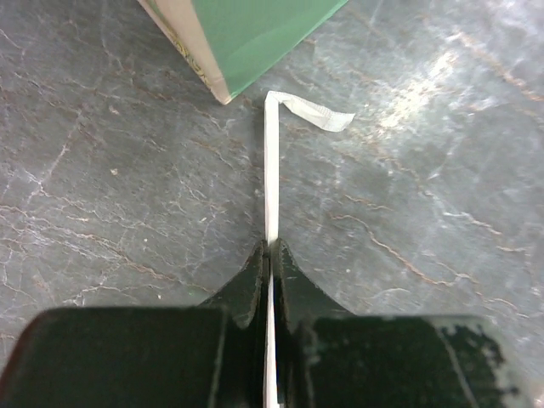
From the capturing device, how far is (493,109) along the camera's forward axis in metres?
0.146

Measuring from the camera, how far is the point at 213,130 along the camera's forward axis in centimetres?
14.5

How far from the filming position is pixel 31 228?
0.500 ft

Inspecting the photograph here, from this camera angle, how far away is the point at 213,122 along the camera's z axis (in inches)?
5.66

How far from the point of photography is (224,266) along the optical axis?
0.522ft

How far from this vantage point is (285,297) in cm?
8.5

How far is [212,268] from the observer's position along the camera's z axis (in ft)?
0.522

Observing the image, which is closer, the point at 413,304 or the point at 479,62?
the point at 479,62

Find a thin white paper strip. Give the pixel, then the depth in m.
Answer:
(270, 188), 0.149 m

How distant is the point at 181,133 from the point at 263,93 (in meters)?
0.040

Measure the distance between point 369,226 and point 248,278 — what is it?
0.078 meters

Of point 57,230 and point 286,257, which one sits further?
point 57,230

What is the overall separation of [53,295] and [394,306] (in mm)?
168

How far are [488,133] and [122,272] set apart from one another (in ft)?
0.592

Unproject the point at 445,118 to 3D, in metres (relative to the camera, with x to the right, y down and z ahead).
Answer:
(0.075, -0.038, 0.146)

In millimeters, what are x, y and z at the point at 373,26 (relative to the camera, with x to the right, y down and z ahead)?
(40, -74, 137)

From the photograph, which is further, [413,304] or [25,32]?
[413,304]

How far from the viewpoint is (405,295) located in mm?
165
